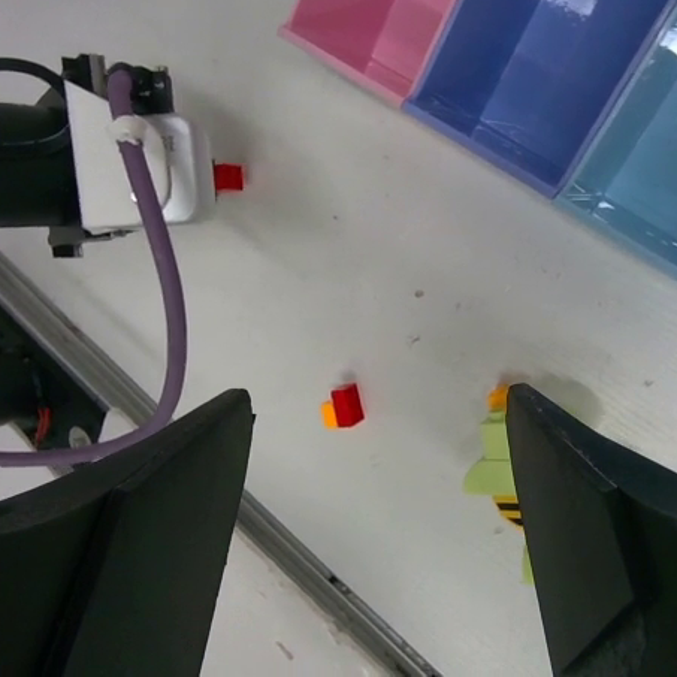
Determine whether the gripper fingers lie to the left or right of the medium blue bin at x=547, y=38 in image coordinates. left
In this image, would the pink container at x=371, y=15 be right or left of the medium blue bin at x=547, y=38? left
